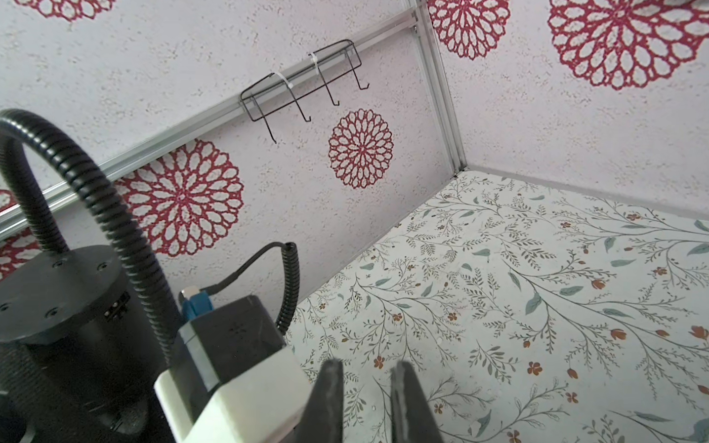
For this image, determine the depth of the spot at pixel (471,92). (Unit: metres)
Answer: 0.73 m
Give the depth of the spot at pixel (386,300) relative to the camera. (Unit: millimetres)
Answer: 592 mm
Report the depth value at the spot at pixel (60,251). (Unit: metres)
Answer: 0.18 m
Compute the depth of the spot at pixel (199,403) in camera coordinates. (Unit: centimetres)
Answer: 12 cm
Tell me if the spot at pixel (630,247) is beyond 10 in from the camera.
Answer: yes
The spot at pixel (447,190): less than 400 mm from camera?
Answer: no
